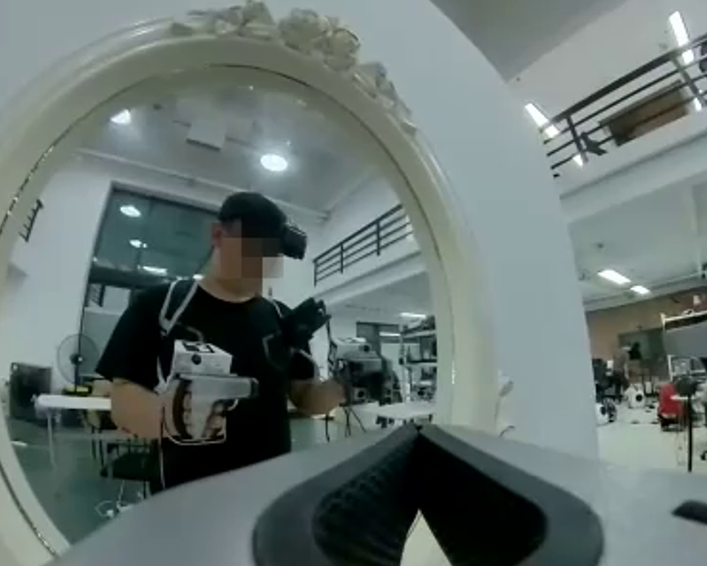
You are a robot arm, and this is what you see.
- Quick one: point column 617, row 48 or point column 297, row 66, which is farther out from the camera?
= point column 617, row 48
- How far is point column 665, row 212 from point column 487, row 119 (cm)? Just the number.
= 301.5
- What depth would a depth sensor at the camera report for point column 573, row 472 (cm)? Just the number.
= 5.5
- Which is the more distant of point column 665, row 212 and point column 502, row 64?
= point column 502, row 64
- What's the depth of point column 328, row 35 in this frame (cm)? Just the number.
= 28.5
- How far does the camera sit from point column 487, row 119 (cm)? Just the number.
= 54.9
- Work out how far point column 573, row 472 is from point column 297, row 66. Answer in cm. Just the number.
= 40.4
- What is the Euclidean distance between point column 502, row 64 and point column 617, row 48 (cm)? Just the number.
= 173.6
